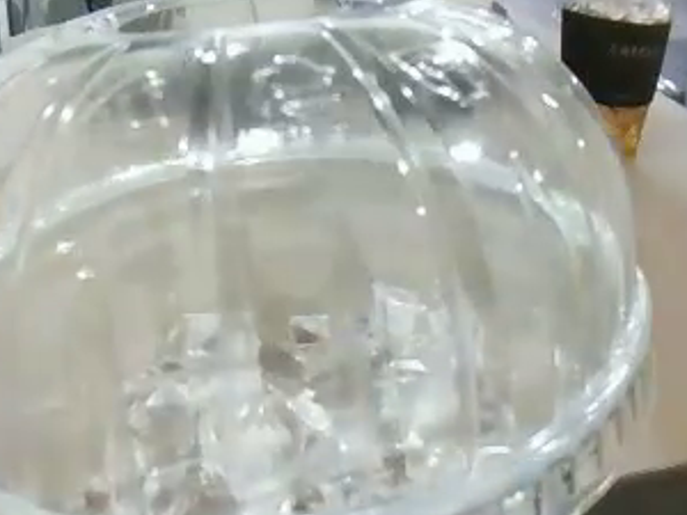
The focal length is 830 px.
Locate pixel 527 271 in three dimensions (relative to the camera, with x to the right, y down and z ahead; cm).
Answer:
(1.9, 0.1, 8.4)

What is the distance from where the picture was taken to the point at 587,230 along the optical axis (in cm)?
8.8

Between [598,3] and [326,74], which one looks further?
[598,3]

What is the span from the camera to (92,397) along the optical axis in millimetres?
76

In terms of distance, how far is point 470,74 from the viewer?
3.55 inches

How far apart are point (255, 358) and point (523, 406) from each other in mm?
27

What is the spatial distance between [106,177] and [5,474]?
0.03 m

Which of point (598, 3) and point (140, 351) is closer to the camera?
point (140, 351)

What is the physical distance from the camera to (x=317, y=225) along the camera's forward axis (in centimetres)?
8.0

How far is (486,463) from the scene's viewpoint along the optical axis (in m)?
0.08

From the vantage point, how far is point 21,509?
0.236 ft

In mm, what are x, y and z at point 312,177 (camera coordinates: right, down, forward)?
(-3, -8, 82)

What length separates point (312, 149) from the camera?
83mm

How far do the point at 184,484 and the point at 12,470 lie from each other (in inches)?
0.69

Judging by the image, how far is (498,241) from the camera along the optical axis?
3.28 inches

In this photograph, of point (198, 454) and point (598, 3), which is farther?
point (598, 3)

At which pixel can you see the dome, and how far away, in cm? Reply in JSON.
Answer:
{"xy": [273, 337], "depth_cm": 7.8}
